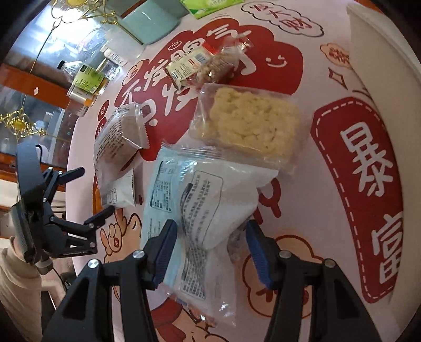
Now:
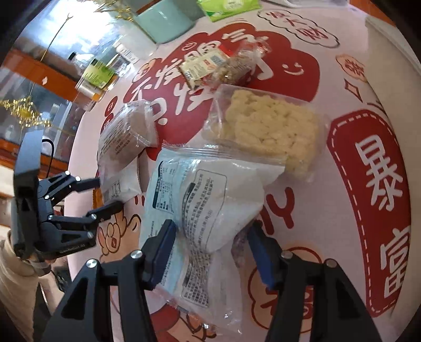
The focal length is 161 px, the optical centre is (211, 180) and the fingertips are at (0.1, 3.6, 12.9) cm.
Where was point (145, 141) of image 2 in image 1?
[137, 143]
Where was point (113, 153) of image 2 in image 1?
[108, 157]
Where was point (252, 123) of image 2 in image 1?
[234, 120]
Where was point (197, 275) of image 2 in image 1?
[193, 270]
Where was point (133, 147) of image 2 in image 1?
[127, 150]
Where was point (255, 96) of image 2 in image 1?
[238, 93]
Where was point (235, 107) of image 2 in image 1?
[218, 105]
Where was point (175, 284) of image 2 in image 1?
[174, 278]
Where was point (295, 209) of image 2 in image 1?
[282, 198]
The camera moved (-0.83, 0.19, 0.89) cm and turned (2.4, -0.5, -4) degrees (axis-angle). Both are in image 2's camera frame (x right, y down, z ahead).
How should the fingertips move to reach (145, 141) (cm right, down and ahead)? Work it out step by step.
Match in image 1: (137, 143)
Lens distortion: small
Corrected for the turn = (137, 143) rotated by (-2.4, 0.5, 4) degrees = (142, 145)
Parallax in y = 145 - 141 = 4 px, too small to triangulate
Depth ≈ 17.4 cm
Right of the camera ≈ -7.7 cm
Down from the camera ≈ -4.7 cm
Offset = (right, down, depth) - fingertips = (-7.7, -4.7, 17.4) - (0.1, 3.6, 12.9) = (-7.8, -8.3, 4.5) cm
Would the fingertips close on that exact spot? no
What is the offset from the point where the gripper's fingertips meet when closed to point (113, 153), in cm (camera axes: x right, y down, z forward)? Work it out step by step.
Match in image 1: (108, 157)
Lens distortion: too large to triangulate
Depth ≈ 17.9 cm
Right of the camera ≈ -12.6 cm
Down from the camera ≈ -3.5 cm
Offset = (right, down, depth) - fingertips = (-12.6, -3.5, 17.9) - (0.1, 3.6, 12.9) = (-12.7, -7.1, 5.0) cm
Would the fingertips close on that exact spot? no
